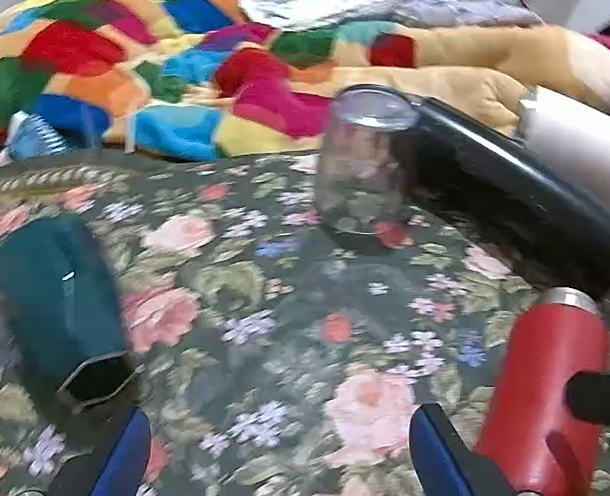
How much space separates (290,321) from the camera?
261 mm

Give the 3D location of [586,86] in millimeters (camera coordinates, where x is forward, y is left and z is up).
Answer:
(613, -462, 276)

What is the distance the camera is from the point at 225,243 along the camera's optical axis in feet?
1.000

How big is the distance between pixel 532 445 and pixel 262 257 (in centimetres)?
19.8

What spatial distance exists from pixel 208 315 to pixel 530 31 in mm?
717

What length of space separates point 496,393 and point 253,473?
0.122 meters

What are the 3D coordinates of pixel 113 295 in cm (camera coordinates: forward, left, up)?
(22.3, 10.0, -2.4)

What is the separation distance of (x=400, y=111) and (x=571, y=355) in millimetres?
175

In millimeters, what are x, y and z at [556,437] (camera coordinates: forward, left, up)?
(153, -104, -74)

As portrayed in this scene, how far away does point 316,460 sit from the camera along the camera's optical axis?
0.204m

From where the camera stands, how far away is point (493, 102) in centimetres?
62.5

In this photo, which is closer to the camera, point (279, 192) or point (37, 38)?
point (279, 192)

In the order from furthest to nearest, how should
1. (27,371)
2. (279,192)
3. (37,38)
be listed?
1. (37,38)
2. (279,192)
3. (27,371)

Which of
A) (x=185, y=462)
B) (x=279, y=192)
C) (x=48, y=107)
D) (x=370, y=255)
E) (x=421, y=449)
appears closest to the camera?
(x=421, y=449)

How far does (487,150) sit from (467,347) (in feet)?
0.448

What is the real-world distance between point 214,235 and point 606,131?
1.023 feet

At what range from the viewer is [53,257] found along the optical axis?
209 millimetres

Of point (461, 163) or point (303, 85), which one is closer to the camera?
point (461, 163)

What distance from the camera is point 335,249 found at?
30.1 cm

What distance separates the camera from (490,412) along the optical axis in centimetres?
18.5

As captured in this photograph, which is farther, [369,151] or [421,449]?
[369,151]

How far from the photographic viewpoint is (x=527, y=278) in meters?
0.289

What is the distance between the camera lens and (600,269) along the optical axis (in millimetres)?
248
